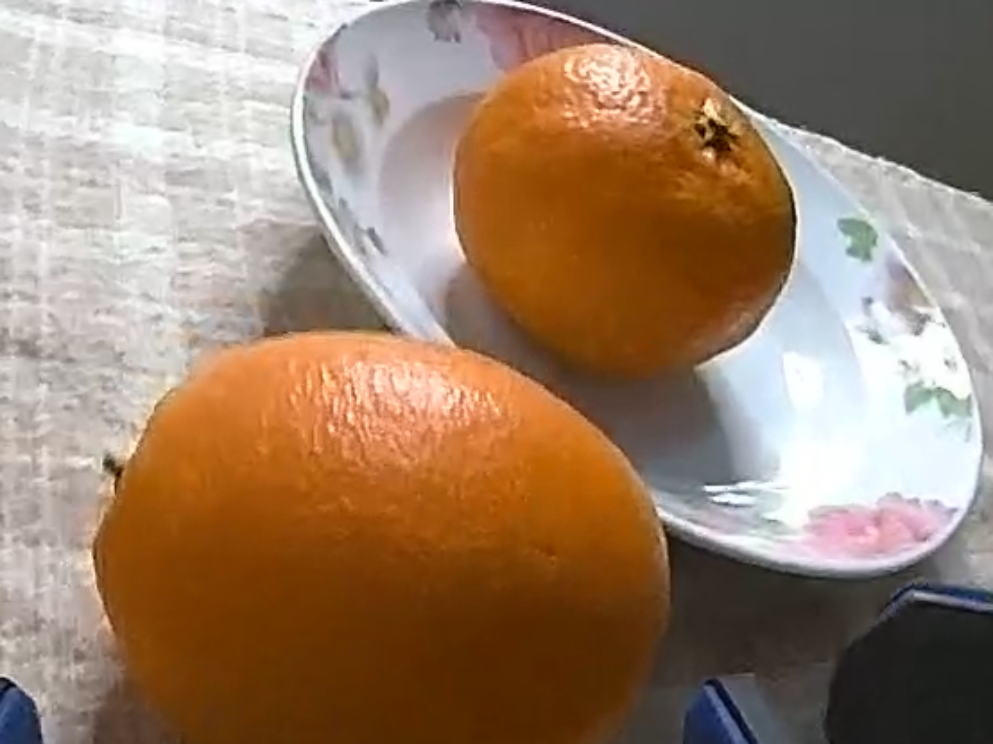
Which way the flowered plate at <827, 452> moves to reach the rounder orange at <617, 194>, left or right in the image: left.
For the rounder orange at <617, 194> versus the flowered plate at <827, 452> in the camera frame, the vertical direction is up.
